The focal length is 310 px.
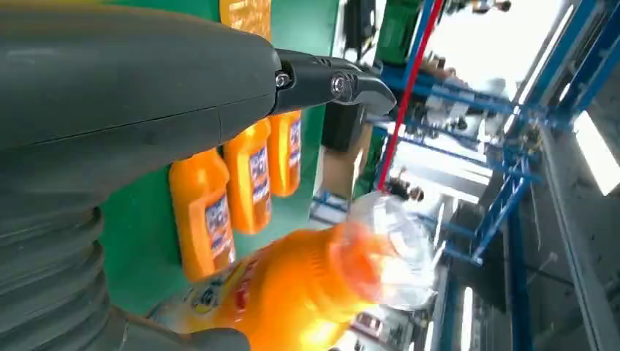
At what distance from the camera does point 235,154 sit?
0.487 m

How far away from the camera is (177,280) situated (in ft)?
1.686
